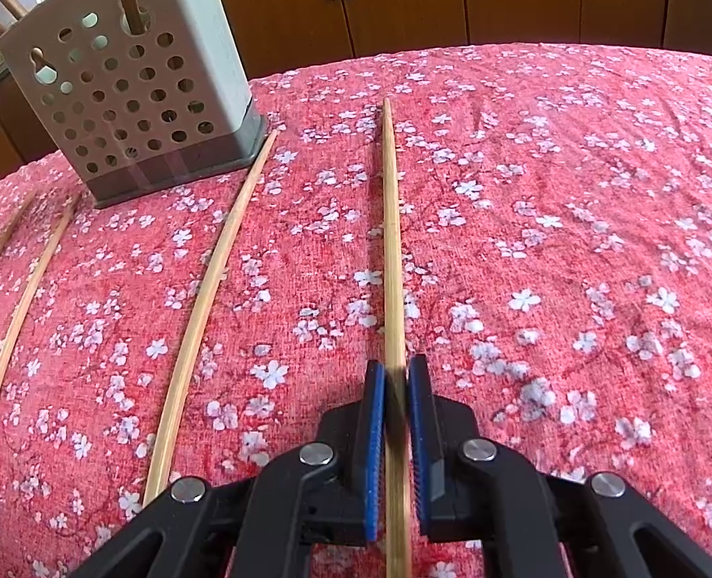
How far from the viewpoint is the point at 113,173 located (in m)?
0.231

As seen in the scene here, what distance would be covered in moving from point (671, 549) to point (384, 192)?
6.91 inches

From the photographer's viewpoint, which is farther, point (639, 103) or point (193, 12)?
point (639, 103)

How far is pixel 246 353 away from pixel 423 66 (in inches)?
9.55

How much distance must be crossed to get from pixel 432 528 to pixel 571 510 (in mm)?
27

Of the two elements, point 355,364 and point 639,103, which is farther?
point 639,103

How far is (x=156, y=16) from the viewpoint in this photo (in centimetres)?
15.3

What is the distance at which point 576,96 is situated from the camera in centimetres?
21.9

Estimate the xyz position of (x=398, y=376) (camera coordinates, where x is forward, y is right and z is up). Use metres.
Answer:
(0.128, 0.013, -0.027)

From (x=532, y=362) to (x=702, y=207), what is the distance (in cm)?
12.4

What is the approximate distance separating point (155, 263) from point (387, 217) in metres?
0.119

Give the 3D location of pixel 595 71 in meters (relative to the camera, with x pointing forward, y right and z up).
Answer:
(0.240, 0.174, 0.161)

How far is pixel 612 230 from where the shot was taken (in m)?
0.151

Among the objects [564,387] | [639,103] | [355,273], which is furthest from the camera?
[639,103]

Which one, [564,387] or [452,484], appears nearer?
[452,484]

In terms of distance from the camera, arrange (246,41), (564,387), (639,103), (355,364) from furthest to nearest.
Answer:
(246,41), (639,103), (355,364), (564,387)

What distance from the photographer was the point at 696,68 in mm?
233

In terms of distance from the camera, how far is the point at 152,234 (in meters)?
0.215

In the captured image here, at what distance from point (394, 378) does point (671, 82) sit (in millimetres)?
307

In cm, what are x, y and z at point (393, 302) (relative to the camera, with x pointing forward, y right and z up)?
(14.8, 1.3, -0.5)

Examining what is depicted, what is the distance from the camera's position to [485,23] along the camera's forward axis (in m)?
1.112

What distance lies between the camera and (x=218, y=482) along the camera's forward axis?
123 mm

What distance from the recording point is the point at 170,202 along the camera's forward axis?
0.751 ft
